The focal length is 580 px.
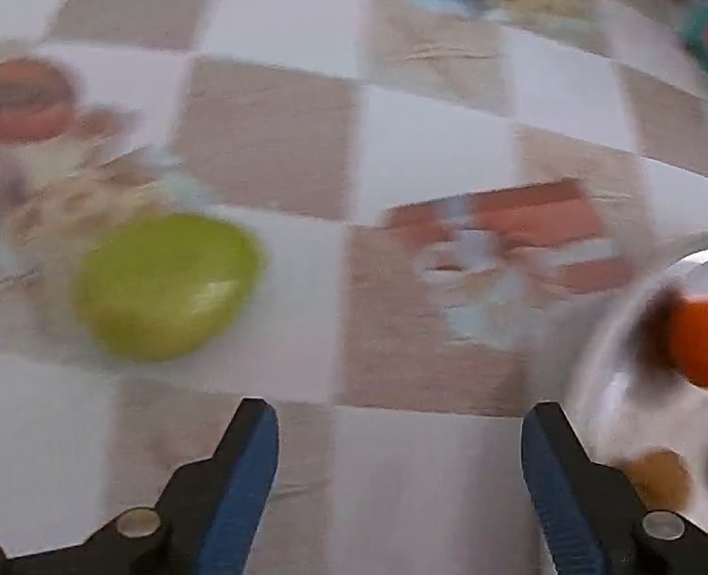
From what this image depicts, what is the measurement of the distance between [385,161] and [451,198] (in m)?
0.028

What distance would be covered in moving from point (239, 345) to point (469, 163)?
111mm

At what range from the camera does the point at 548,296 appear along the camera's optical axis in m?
0.205

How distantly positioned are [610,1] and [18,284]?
33.7 cm

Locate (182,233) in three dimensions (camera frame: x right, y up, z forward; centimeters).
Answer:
(-4.6, 1.4, 15.0)

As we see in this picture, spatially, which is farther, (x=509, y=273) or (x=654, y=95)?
(x=654, y=95)

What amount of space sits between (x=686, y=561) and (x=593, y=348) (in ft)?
0.354

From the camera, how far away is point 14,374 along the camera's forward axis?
0.507 feet

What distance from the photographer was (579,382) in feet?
0.528

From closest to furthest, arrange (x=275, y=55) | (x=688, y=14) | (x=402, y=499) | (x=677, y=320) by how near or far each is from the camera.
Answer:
1. (x=402, y=499)
2. (x=677, y=320)
3. (x=275, y=55)
4. (x=688, y=14)

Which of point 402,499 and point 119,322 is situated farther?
point 402,499

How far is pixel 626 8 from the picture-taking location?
0.295 metres

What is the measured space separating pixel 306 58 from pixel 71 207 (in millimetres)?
107

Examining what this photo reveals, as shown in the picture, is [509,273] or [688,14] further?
[688,14]

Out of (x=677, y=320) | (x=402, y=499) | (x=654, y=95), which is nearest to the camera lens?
(x=402, y=499)

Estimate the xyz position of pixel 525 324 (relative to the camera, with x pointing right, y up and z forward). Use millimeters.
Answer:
(60, -14, 199)

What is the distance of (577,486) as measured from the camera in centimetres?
8.7

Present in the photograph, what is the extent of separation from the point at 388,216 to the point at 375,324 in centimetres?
4.0

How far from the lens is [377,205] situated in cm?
20.2

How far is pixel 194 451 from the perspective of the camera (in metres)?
0.160

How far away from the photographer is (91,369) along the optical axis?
16.1cm

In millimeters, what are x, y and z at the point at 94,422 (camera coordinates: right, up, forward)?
(-77, -40, 156)

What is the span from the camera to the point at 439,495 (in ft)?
0.561
